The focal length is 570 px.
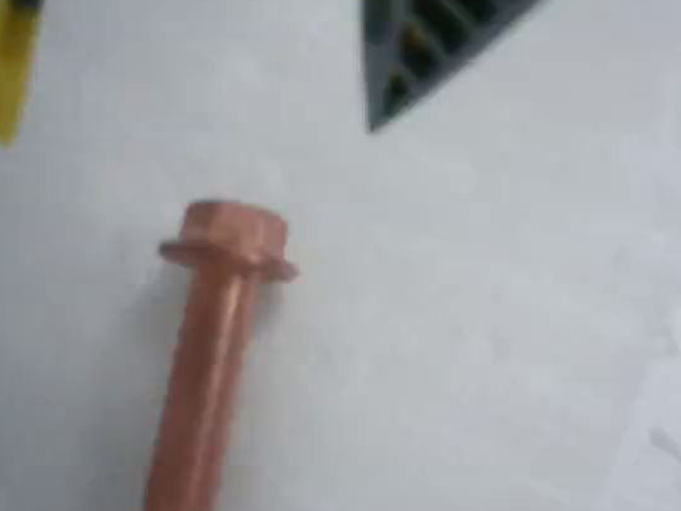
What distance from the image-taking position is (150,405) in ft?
0.679

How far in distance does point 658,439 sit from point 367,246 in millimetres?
123

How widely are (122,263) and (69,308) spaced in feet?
0.081

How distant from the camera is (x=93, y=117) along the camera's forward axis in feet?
0.659

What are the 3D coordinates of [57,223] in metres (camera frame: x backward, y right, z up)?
(-0.204, -0.100, 0.011)

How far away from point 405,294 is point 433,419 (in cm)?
4.6

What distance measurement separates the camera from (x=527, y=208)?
198 millimetres

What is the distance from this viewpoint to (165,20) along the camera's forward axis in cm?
19.8

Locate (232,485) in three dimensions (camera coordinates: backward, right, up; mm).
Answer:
(-209, -39, -83)

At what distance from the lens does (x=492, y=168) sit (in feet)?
0.649

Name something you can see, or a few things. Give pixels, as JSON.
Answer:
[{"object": "copper bolt", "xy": [216, 370]}]

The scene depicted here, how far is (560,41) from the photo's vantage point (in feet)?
0.635

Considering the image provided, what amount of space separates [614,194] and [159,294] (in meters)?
0.163

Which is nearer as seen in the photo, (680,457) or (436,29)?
(436,29)

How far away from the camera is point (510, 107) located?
19.6cm

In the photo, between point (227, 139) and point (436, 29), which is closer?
point (436, 29)

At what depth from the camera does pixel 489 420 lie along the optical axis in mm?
203
